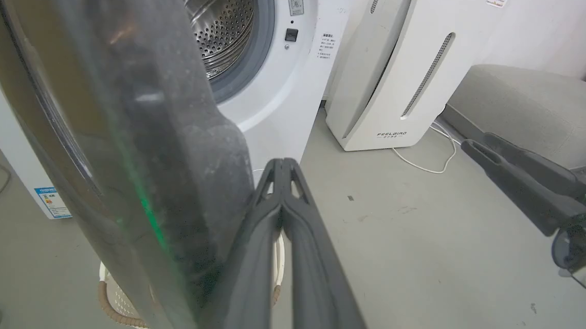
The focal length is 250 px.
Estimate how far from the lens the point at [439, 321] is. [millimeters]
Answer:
617 mm
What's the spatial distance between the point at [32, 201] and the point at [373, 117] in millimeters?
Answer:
1032 mm
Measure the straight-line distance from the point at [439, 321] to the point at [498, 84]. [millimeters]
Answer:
1079 mm
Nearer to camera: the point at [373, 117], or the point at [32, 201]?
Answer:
the point at [32, 201]
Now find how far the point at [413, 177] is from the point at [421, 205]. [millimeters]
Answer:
140 mm
